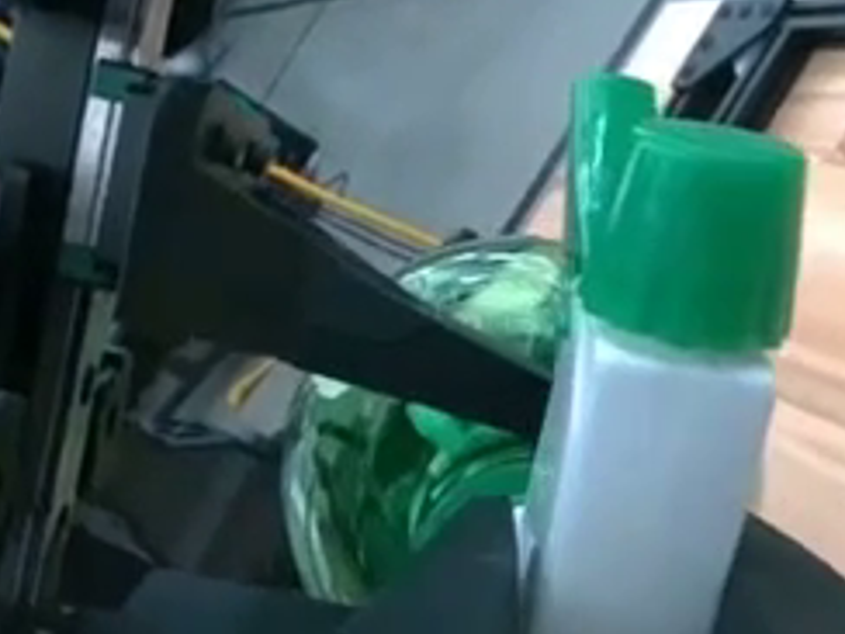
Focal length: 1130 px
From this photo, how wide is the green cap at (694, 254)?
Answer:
1.4 cm
